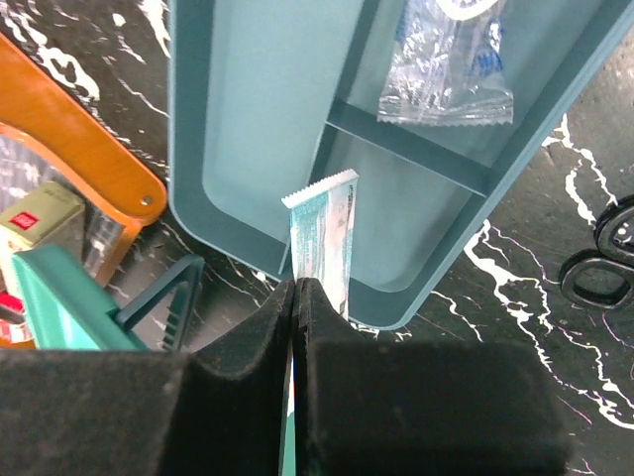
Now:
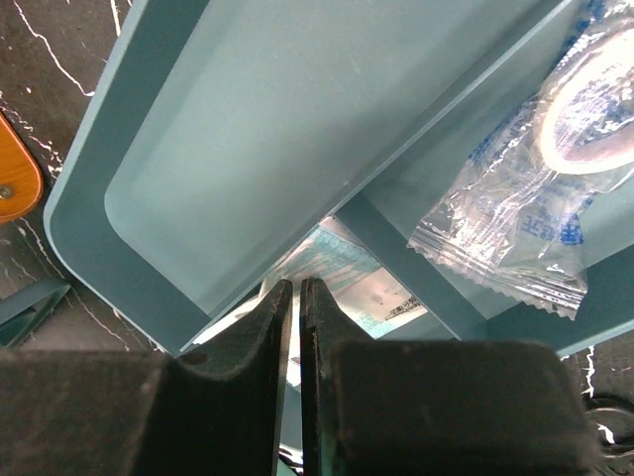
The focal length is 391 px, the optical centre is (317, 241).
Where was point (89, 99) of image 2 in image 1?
[173, 120]
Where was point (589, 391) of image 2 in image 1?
[612, 200]
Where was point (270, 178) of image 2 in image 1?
[293, 123]
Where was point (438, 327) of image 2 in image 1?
[456, 190]
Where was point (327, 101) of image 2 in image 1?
[304, 50]
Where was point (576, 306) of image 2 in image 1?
[511, 111]
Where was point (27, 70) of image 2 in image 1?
[136, 119]
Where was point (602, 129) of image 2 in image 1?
out of view
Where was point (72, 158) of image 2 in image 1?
[171, 155]
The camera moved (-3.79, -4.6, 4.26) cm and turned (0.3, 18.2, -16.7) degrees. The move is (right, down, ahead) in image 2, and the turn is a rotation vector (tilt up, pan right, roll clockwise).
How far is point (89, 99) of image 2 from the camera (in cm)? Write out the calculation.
In image 1: (173, 120)
Lens distortion: small
With the camera's turn undone = (173, 120) rotated by (-0.3, -18.2, 16.7) degrees = (62, 39)
Disparity in y = 39 - 99 = -60 px
Pixels from centre = 39 - 241 = -202 px
Depth = (focal length × move down - pixels from centre × move ahead) / disparity = (391 × (-4.6) - (-202) × 4.26) / (-60) = (-1798.6 - (-860.52)) / (-60) = -938.08 / (-60) = 15.6 cm
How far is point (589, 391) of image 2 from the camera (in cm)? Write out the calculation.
In image 1: (612, 200)
Lens distortion: small
With the camera's turn undone = (612, 200) rotated by (-0.3, -18.2, 16.7) degrees = (451, 265)
Disparity in x = 451 - 589 = -138 px
Pixels from centre = 451 - 317 = 134 px
Depth = (focal length × move right - pixels from centre × move ahead) / disparity = (391 × (-3.79) - 134 × 4.26) / (-138) = (-1481.89 - 570.84) / (-138) = -2052.73 / (-138) = 14.9 cm
